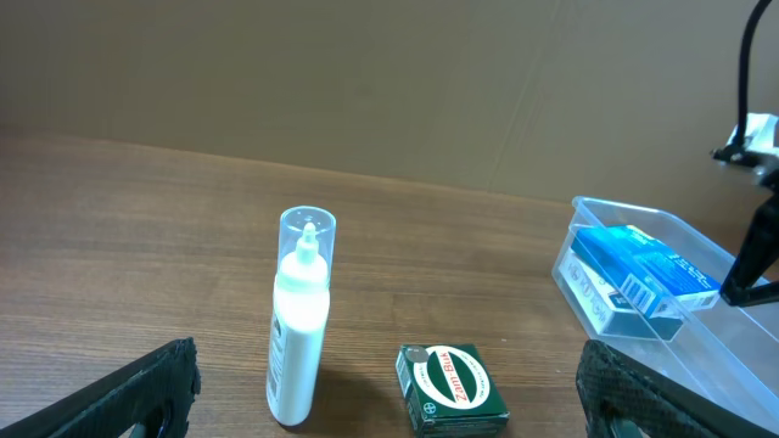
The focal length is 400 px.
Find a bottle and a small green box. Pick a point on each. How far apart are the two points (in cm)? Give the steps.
Bottle: at (307, 232), depth ≈ 19.3 cm
Small green box: at (455, 405), depth ≈ 26.1 cm
Offset across the image ≈ 14.4 cm
Depth offset = 26.1 - 19.3 = 6.8 cm
Straight-line distance = √(offset across the image² + depth offset²) = √(14.4² + 6.8²) = 15.9 cm
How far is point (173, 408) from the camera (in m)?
0.085
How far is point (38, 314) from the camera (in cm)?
28.8
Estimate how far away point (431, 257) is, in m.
0.459
